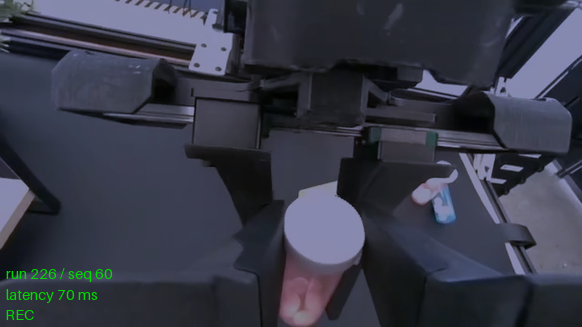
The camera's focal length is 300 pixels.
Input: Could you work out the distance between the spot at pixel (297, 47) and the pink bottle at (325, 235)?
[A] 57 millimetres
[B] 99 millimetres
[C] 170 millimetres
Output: A
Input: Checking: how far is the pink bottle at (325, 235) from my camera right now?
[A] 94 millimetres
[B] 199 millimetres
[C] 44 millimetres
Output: A
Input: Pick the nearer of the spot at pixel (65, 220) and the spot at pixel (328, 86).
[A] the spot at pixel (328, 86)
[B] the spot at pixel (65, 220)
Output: A
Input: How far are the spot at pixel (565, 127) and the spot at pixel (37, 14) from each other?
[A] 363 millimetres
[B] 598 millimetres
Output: B
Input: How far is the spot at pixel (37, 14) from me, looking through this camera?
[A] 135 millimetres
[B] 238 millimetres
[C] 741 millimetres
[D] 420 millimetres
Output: D
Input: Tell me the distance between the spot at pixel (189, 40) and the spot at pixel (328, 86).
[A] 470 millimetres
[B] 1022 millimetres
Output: A
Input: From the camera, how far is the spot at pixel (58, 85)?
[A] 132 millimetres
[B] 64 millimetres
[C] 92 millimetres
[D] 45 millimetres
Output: C
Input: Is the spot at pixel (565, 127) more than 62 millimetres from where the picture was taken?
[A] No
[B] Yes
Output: B
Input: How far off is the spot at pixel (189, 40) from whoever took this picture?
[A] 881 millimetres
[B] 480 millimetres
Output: B
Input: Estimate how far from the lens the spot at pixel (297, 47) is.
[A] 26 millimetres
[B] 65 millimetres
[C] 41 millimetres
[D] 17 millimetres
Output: B
